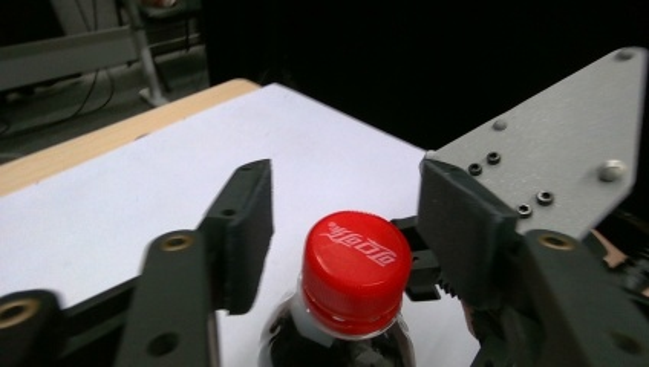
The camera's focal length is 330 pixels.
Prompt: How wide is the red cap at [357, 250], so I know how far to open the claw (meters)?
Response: 0.032 m

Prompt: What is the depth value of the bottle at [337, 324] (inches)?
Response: 4.1 in

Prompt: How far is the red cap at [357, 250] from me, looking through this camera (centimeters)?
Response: 10.3 cm

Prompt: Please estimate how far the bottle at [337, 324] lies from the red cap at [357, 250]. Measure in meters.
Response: 0.024 m

